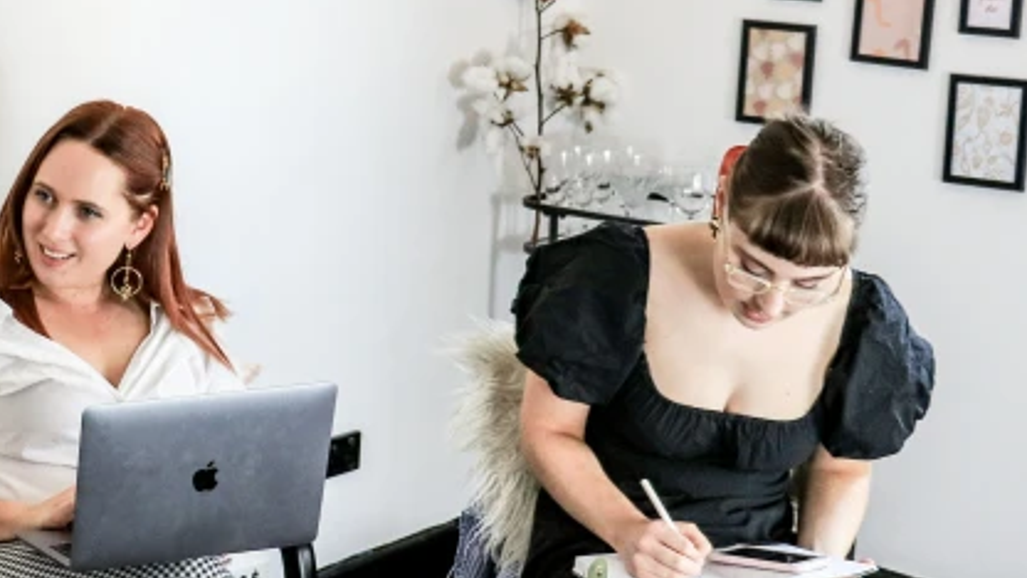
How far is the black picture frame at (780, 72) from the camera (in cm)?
378.7
